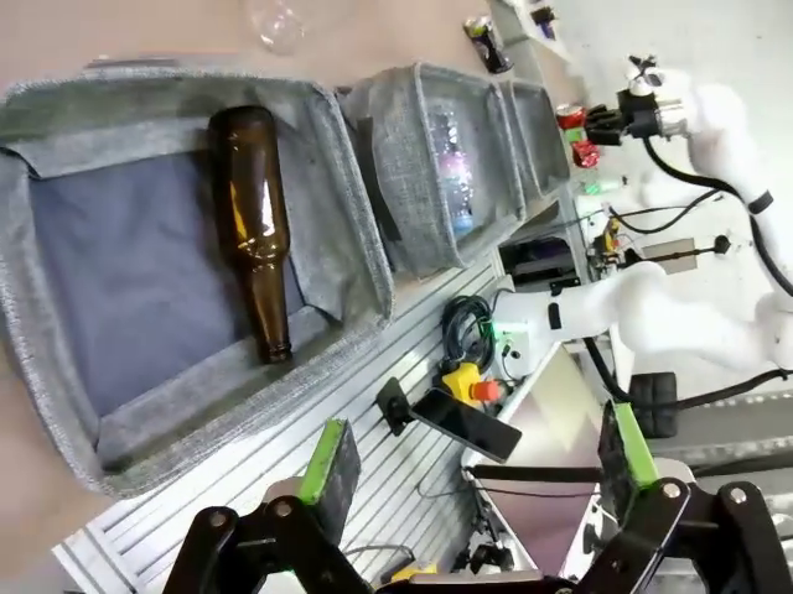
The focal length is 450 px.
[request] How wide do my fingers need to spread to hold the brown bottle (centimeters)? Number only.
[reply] 5.1
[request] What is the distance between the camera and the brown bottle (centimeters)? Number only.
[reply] 31.1
